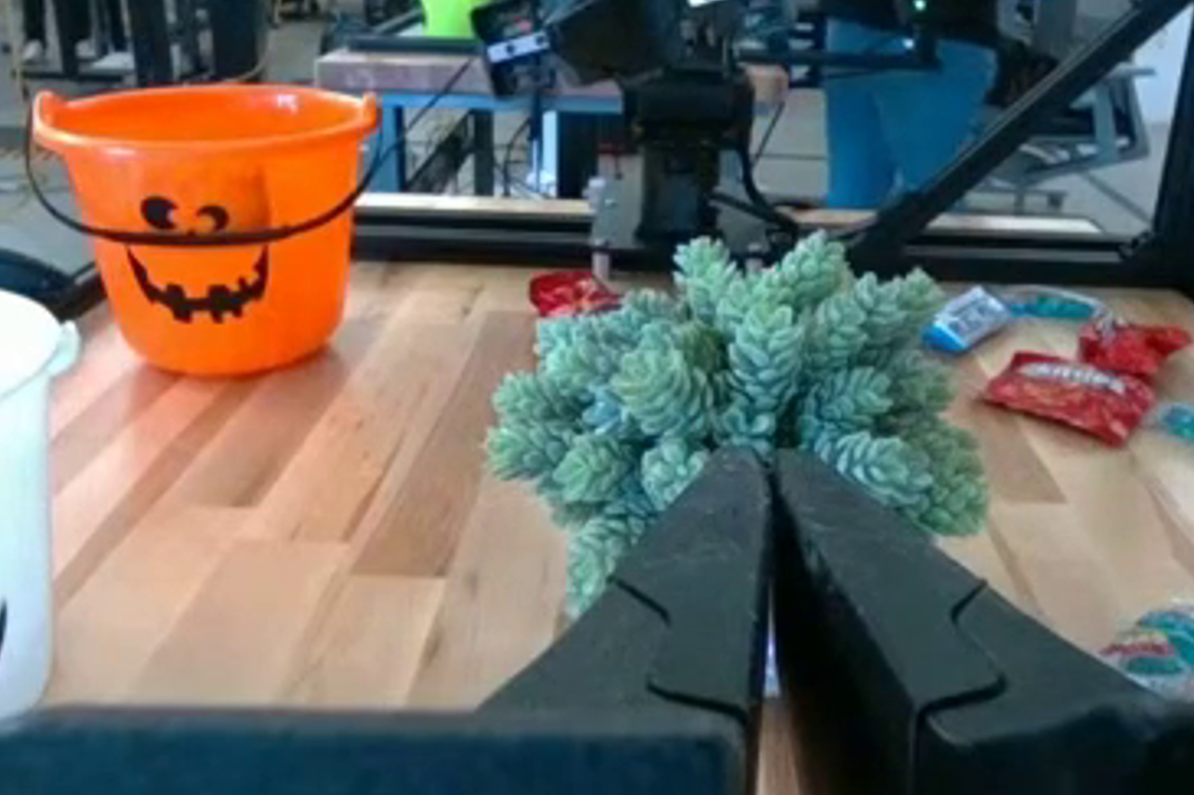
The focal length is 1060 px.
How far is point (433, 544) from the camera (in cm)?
43.1
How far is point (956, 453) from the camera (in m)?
0.324
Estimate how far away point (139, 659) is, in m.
0.361
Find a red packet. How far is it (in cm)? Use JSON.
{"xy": [1058, 390], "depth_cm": 57.9}
